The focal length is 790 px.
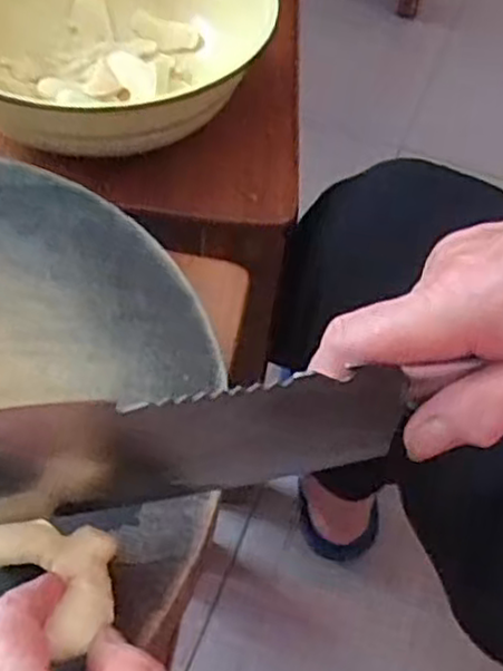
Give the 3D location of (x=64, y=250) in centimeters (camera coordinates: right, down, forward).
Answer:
(-10.2, -4.6, 42.7)

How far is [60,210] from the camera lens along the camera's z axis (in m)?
0.443

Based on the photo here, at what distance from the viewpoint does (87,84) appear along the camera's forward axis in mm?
550

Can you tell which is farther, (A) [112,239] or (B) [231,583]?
(B) [231,583]

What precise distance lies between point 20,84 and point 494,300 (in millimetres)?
434

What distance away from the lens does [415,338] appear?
0.828 ft

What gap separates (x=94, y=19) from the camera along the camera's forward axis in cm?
61.4

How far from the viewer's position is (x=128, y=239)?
0.433 m

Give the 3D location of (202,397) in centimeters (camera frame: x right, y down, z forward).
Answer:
(-1.6, 2.1, 25.9)

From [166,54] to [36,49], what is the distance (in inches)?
3.82

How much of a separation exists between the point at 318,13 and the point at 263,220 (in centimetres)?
110.5

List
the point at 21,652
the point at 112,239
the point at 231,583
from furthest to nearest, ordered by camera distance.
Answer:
the point at 231,583 → the point at 112,239 → the point at 21,652

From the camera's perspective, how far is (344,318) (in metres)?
0.270

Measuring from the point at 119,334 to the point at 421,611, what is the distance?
1.853ft

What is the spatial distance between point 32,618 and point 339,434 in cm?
13.2

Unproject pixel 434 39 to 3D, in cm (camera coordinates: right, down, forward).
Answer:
(35.3, -57.2, 155.9)

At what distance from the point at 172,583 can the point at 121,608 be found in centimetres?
2.3

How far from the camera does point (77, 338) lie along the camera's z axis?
15.54 inches

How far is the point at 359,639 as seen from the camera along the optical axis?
0.798m

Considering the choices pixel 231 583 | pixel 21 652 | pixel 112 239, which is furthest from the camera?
pixel 231 583

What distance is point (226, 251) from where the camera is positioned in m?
0.529

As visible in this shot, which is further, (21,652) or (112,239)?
(112,239)
